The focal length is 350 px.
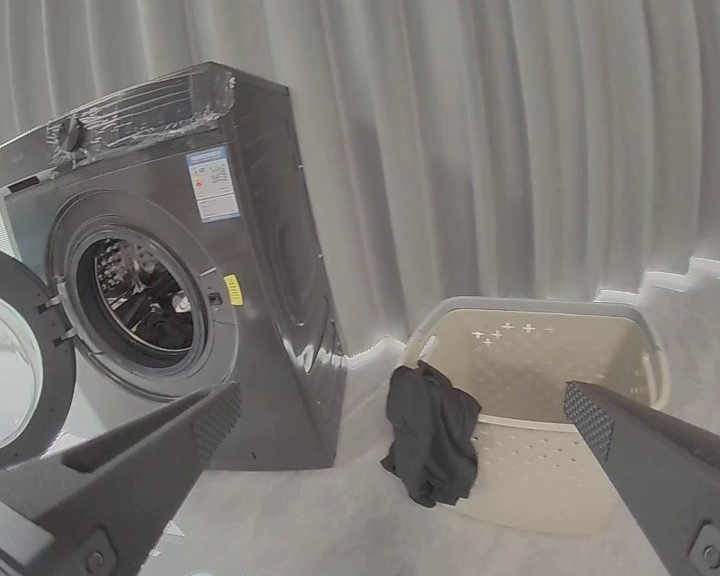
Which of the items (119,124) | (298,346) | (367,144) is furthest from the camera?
(367,144)

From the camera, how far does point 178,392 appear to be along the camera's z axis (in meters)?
0.718

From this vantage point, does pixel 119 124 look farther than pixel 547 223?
No

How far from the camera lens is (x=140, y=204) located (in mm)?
534

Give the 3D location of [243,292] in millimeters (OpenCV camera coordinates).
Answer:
(-194, 10, 584)

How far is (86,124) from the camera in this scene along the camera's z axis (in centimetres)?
47.4

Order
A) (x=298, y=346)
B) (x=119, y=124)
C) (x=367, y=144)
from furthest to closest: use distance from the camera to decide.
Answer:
(x=367, y=144)
(x=298, y=346)
(x=119, y=124)

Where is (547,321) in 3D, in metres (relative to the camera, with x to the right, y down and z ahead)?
(0.335, 0.071, 0.591)

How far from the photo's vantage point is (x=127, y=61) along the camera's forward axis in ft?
2.628

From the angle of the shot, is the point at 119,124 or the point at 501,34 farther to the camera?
the point at 501,34

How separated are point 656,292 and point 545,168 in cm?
67.7

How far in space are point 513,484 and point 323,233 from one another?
731 mm

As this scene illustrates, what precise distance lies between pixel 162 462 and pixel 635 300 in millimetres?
1347

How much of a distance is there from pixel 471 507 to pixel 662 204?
3.603ft

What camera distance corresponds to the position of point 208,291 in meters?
0.599

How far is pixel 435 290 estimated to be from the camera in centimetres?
109.3

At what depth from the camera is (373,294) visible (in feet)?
3.600

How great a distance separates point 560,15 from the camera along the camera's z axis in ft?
2.139

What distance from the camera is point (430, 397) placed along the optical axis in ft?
1.497

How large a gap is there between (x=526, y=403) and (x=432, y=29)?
92.1cm

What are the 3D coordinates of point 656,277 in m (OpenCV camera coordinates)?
(1.082, 0.015, 1.037)

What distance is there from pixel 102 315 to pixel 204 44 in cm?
73.9

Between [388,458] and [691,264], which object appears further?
[691,264]
